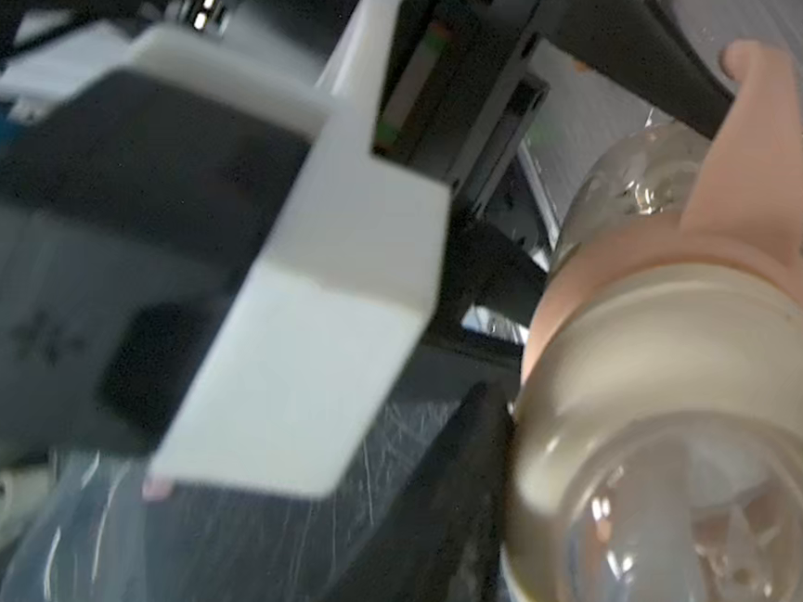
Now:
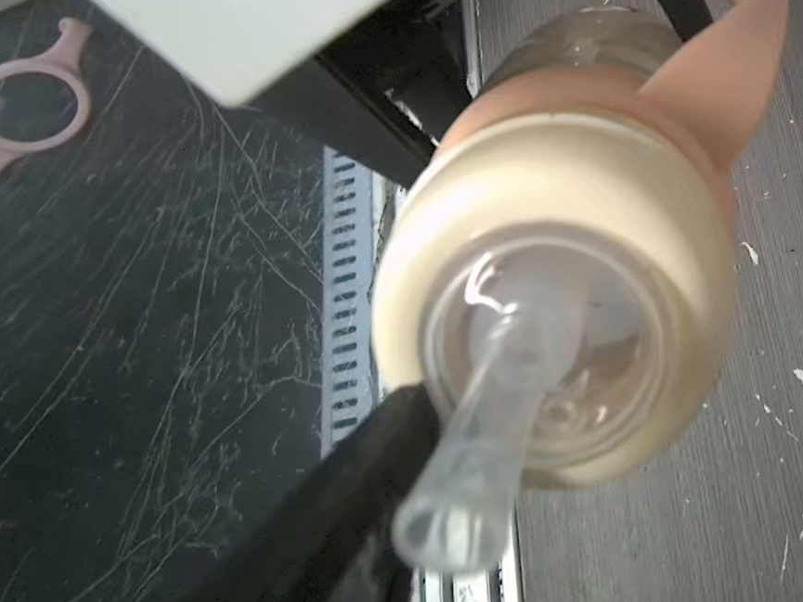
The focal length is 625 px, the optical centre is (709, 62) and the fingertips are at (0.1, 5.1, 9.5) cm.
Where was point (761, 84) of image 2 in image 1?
[794, 159]
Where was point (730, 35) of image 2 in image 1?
[746, 123]
